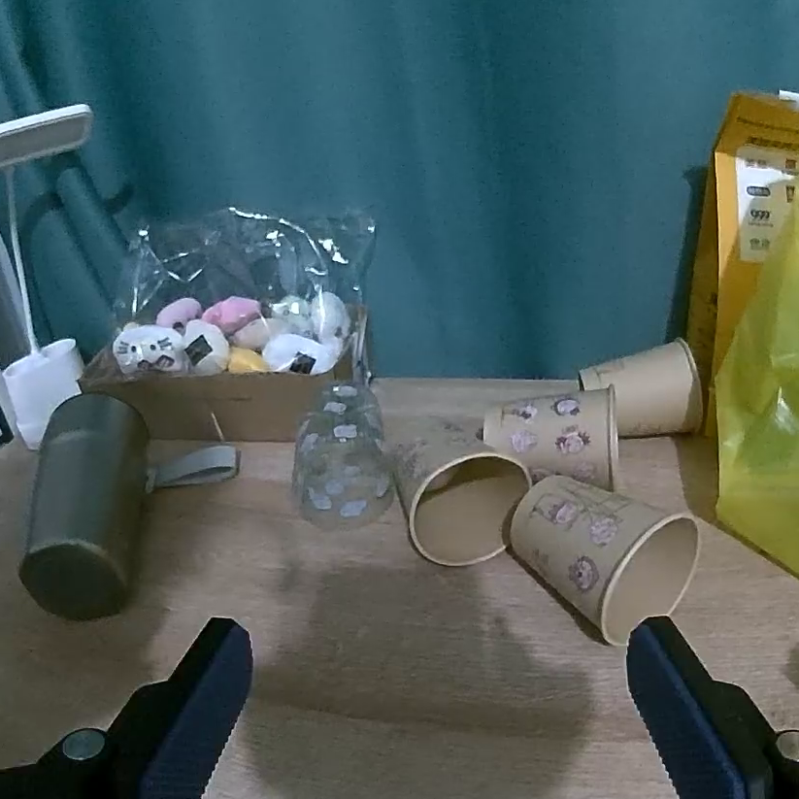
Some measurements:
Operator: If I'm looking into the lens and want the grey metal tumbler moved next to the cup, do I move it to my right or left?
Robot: Left
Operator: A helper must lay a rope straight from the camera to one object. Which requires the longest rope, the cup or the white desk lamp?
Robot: The white desk lamp
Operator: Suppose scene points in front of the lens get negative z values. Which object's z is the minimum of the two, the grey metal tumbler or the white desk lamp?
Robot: The white desk lamp
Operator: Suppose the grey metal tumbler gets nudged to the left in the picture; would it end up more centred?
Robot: No
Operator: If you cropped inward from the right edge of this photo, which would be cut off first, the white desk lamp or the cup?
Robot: The cup
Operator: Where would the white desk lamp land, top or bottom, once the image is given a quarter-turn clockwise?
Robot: Top
